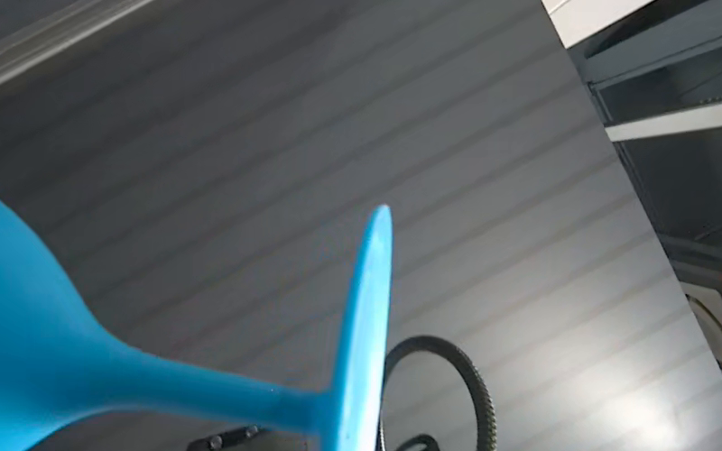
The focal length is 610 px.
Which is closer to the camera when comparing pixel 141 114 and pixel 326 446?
pixel 326 446

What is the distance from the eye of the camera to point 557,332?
2.968ft

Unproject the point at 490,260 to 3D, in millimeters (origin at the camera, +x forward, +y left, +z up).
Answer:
(892, -180, -43)

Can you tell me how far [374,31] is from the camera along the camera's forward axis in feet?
2.83

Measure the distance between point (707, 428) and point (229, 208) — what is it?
2.423ft

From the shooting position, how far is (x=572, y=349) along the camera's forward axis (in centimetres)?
90.8

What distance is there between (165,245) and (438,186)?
400 millimetres

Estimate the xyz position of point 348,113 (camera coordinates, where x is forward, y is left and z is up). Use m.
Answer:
(0.866, 0.021, 0.154)

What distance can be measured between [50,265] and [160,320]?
786mm

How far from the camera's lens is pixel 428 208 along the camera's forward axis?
0.88m

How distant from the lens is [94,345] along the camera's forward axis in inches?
4.56

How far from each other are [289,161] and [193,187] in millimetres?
142

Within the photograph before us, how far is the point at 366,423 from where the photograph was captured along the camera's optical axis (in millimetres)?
130

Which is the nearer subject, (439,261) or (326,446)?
(326,446)

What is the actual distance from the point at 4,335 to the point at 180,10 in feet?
2.70

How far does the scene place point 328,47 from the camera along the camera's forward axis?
2.817 ft

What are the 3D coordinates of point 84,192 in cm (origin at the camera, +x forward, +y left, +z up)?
(84.9, 40.3, 4.6)

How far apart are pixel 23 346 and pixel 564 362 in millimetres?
884

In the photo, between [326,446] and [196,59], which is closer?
[326,446]

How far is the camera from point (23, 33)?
31.77 inches

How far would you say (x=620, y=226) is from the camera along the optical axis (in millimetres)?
900
